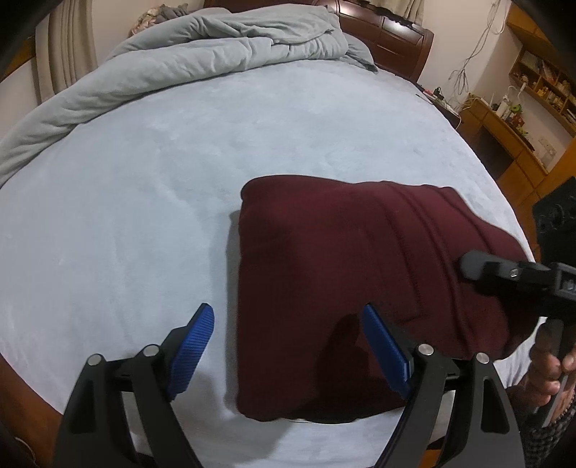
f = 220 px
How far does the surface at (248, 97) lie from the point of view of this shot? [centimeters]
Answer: Its depth is about 44.6 cm.
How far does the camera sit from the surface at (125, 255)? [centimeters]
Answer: About 19.5 cm.
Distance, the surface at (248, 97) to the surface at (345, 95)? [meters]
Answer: They're about 0.359 m apart.
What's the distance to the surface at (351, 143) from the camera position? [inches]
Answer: Roughly 16.3 in.
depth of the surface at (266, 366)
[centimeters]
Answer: The depth is 13.1 cm.
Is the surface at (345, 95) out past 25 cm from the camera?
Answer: Yep.
